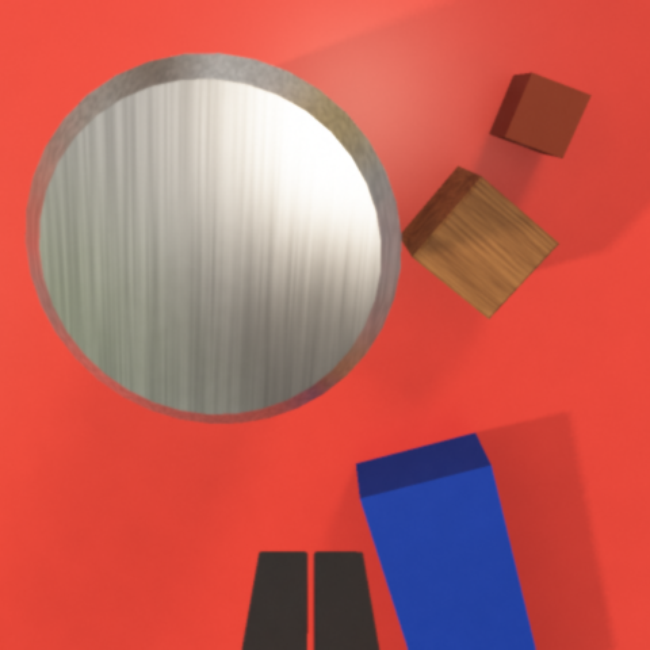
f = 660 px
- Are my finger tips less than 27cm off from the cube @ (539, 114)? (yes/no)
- Yes.
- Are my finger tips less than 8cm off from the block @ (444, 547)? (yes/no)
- No.
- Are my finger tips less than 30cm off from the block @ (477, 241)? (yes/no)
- Yes.
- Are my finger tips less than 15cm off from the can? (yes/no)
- Yes.
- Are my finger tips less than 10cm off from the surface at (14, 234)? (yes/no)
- No.
